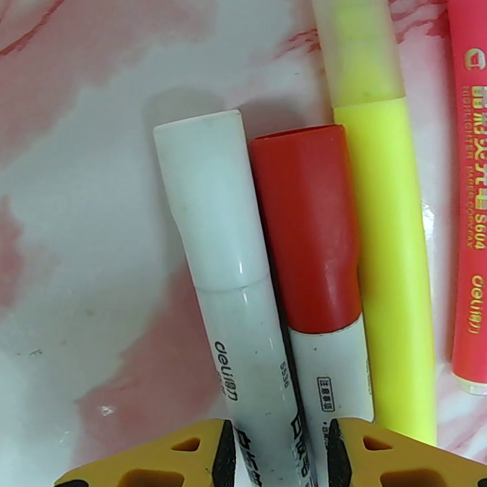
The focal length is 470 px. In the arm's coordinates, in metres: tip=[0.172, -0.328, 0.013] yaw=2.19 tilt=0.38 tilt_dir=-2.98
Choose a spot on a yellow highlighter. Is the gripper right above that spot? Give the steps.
Yellow highlighter: pixel (354, 22)
Where the gripper would land: (255, 421)
Error right in the image ≈ 0.019 m
Error up in the image ≈ 0.082 m
Image right, in the arm's axes = (cos(yaw), sin(yaw)) = (cos(2.19), sin(2.19)) = (-0.580, 0.814)
Image up, in the arm's axes = (-sin(yaw), cos(yaw)) = (-0.814, -0.580)
Move = error right × image right + error up × image up = 0.019 × (-0.580, 0.814) + 0.082 × (-0.814, -0.580) = (-0.078, -0.032) m
Target = tip + move = (0.172, -0.328) + (-0.078, -0.032) = (0.094, -0.360) m
Distance to move = √((-0.078)² + (-0.032)²) = 0.084 m
Lined up (within 0.02 m)? 0.084 ≥ 0.02, so no
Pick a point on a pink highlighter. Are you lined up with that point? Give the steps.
Pink highlighter: pixel (481, 30)
Where the gripper would land: (255, 421)
Error right in the image ≈ 0.048 m
Error up in the image ≈ 0.085 m
Image right, in the arm's axes = (cos(yaw), sin(yaw)) = (cos(2.19), sin(2.19)) = (-0.580, 0.814)
Image up, in the arm's axes = (-sin(yaw), cos(yaw)) = (-0.814, -0.580)
Move = error right × image right + error up × image up = 0.048 × (-0.580, 0.814) + 0.085 × (-0.814, -0.580) = (-0.097, -0.010) m
Target = tip + move = (0.172, -0.328) + (-0.097, -0.010) = (0.075, -0.338) m
Distance to move = √((-0.097)² + (-0.010)²) = 0.098 m
Lined up (within 0.02 m)? 0.098 ≥ 0.02, so no
